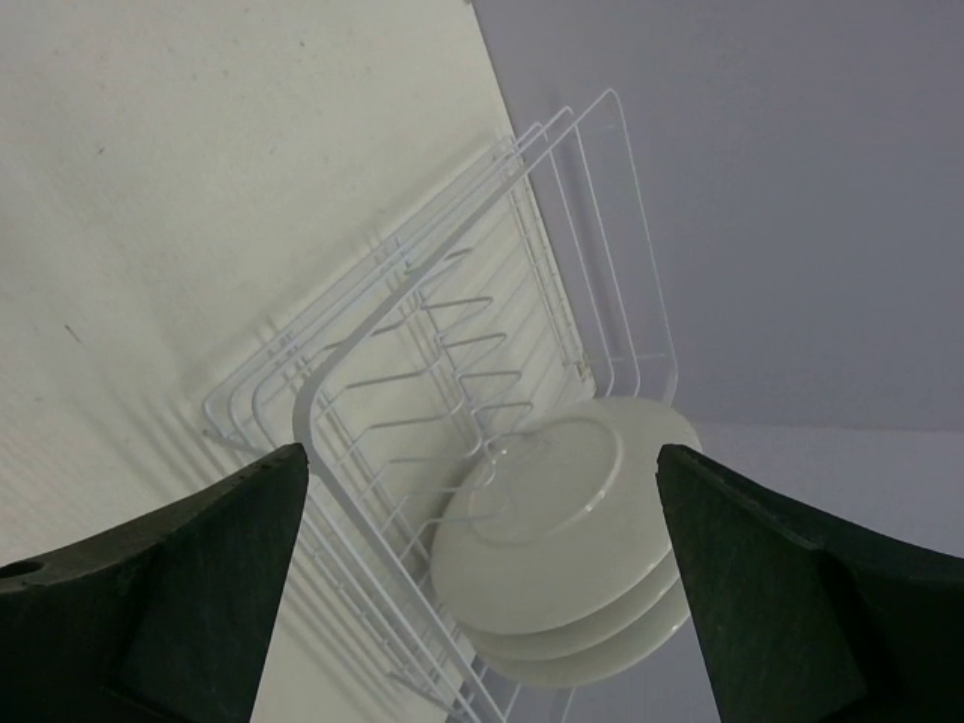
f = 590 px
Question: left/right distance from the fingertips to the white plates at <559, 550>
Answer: 4.3 centimetres right.

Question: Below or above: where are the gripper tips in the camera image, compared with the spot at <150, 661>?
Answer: In the camera image, the gripper tips are above the spot at <150, 661>.

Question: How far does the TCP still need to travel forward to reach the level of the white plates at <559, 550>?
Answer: I'd say 6.5 centimetres.

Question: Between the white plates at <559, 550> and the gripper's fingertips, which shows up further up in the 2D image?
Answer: The gripper's fingertips are further up in the 2D image.

